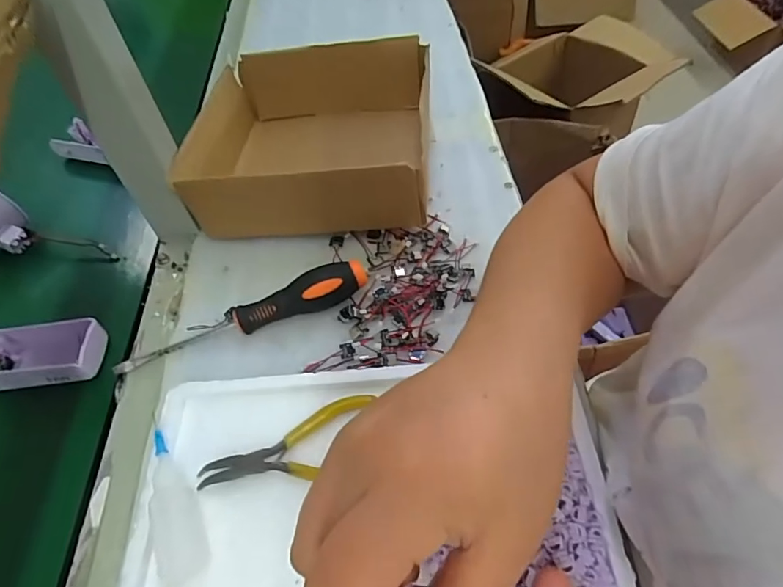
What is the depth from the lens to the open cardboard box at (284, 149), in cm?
46.1
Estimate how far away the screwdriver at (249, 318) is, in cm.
37.2
